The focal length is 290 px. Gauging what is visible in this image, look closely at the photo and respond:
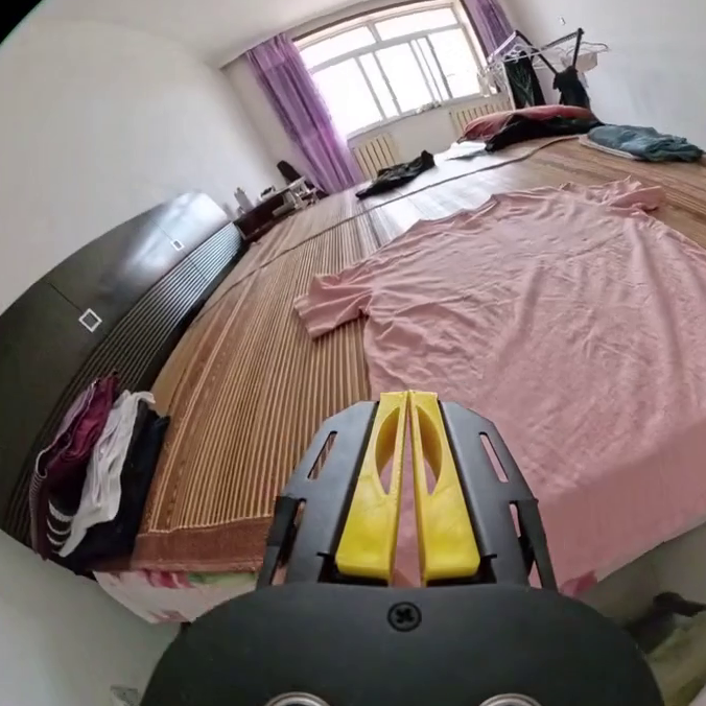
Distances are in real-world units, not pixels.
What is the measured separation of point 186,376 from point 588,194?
4.109ft

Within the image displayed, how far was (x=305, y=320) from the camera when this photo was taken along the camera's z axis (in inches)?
27.61

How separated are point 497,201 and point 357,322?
54.6cm

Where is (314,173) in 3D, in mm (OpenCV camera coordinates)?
(-662, -2744, 4162)

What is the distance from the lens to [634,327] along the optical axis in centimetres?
26.6

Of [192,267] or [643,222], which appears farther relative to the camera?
[192,267]

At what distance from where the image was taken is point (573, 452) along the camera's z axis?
0.712ft

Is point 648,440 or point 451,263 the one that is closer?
point 648,440

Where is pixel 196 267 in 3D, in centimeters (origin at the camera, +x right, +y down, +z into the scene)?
(-101.2, -56.1, 176.9)

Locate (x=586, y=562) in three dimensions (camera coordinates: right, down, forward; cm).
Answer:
(23.1, 20.8, 18.3)

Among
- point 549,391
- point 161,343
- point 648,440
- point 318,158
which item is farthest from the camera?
point 318,158

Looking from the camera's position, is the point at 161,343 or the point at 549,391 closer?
the point at 549,391

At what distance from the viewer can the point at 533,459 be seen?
0.235 metres

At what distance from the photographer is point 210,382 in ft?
2.392

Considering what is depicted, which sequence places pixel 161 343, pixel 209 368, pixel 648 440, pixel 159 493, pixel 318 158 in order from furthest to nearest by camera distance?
1. pixel 318 158
2. pixel 161 343
3. pixel 209 368
4. pixel 159 493
5. pixel 648 440

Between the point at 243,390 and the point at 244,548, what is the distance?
1.146ft

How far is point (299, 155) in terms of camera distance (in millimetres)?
4022

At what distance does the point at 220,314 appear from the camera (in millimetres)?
1139

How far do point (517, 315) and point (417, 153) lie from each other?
15.786 ft

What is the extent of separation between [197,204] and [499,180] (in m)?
2.122

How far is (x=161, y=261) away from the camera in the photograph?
151.7 cm

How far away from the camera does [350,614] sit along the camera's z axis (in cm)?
4.1

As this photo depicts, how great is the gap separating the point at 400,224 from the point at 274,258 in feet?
2.211
